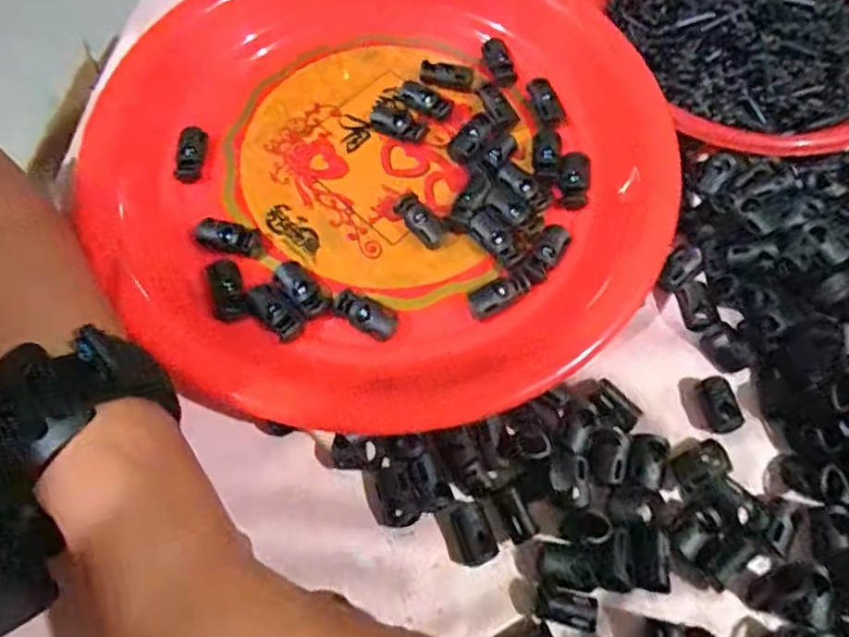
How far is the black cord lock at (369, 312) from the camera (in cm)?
25.9
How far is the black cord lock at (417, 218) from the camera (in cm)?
27.6
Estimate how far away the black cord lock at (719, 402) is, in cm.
24.0
